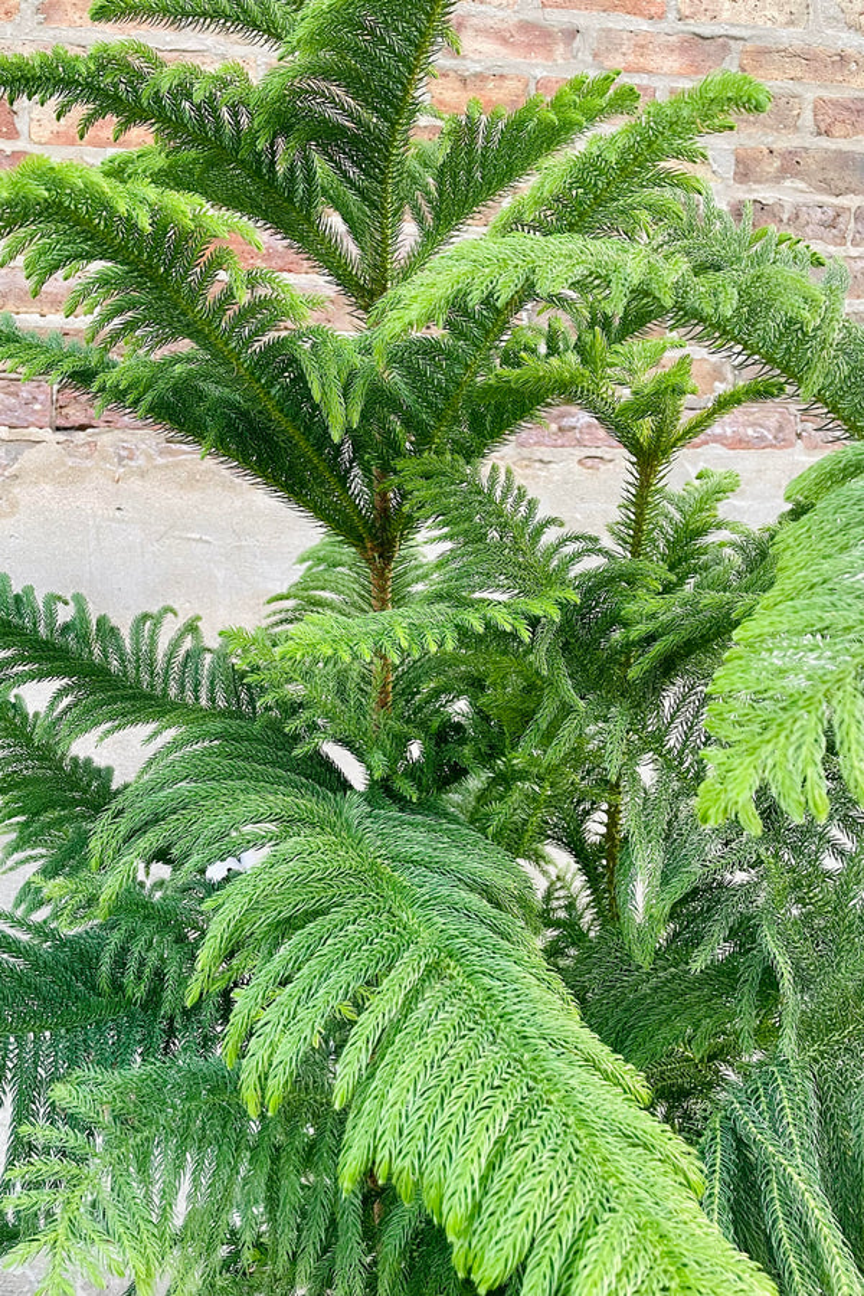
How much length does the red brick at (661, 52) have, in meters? 0.20m.
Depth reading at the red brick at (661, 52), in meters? 2.18m.
